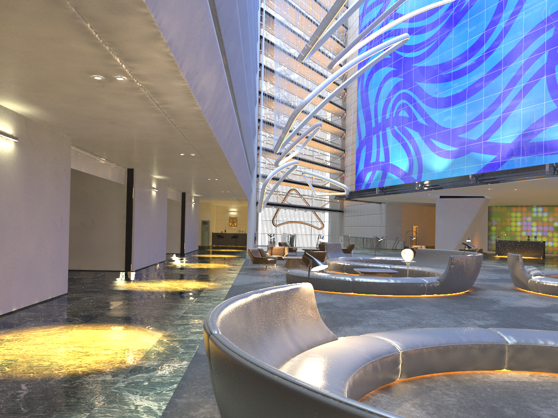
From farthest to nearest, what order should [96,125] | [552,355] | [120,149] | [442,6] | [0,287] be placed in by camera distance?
[442,6]
[120,149]
[96,125]
[0,287]
[552,355]

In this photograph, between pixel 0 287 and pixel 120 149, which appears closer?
pixel 0 287

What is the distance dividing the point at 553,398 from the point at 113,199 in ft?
47.0

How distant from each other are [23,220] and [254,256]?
32.5ft

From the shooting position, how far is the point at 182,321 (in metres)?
7.83

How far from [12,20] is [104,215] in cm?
1207

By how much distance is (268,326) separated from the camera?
426cm

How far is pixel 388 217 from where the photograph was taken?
154ft

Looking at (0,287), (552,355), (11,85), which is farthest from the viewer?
(0,287)

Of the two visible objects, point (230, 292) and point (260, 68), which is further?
point (260, 68)

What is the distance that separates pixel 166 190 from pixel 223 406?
1958cm

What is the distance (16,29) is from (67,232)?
21.4ft

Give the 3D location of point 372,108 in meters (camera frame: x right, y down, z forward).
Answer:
(7.71, -9.66, 39.85)

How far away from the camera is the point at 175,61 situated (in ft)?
18.3

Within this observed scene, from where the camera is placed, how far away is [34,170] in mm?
8976

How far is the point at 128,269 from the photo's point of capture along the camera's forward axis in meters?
16.0

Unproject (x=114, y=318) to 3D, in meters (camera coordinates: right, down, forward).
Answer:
(-2.72, 1.54, 7.97)

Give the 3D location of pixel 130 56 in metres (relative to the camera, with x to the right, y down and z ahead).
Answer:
(-1.68, -1.91, 5.46)

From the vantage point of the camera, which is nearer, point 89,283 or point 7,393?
point 7,393

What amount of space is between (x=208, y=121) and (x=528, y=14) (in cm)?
2330

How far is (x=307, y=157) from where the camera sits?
2089 inches

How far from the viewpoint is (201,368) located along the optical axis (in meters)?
5.27

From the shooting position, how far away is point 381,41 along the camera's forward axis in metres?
38.7
